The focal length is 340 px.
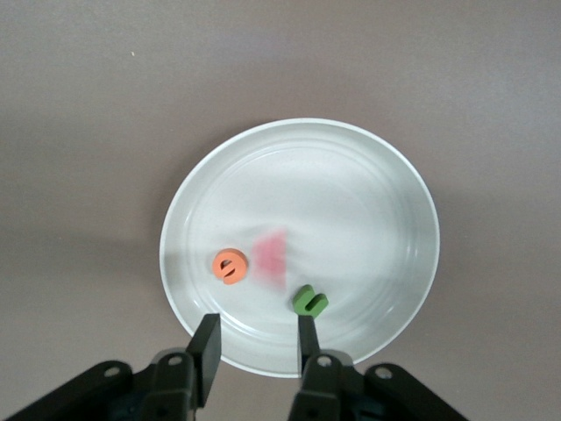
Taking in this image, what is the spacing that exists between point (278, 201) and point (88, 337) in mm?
190

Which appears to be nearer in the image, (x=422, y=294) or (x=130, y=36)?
(x=130, y=36)

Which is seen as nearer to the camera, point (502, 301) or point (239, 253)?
point (239, 253)

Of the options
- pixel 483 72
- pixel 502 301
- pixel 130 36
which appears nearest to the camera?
pixel 130 36

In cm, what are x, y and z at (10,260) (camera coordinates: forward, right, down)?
(24.8, -20.1, 3.6)

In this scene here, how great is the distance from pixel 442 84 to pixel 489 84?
0.035 metres

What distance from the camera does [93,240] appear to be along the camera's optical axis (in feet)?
0.817

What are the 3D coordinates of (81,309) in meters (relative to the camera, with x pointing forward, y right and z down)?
(0.264, -0.158, 0.076)

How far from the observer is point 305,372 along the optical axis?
0.368 feet

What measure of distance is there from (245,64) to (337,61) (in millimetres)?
62

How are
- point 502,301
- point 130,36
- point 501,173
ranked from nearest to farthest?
point 130,36 → point 501,173 → point 502,301

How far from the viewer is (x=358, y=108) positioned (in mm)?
237

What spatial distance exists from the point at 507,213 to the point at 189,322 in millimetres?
261

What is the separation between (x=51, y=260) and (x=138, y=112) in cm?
13.1

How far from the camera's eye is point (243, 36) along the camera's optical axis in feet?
0.716

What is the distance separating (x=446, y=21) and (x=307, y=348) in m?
0.227

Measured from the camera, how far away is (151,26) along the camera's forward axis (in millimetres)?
213

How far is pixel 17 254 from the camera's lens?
248mm

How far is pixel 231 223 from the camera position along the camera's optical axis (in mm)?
247

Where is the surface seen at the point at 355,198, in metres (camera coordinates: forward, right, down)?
(0.249, 0.053, -0.010)

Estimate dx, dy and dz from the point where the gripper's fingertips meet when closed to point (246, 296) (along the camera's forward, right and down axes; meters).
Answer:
(0.102, -0.017, 0.007)

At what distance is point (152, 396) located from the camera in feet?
0.312

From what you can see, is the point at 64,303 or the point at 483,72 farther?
the point at 64,303

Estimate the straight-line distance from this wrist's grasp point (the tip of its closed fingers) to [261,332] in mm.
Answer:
117

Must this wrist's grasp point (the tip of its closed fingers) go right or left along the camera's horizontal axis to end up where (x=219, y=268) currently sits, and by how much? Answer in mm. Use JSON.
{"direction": "left", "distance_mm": 36}

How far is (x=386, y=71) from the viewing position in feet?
0.758

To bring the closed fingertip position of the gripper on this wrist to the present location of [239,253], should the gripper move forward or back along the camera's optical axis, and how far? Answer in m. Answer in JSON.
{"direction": "forward", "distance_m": 0.087}
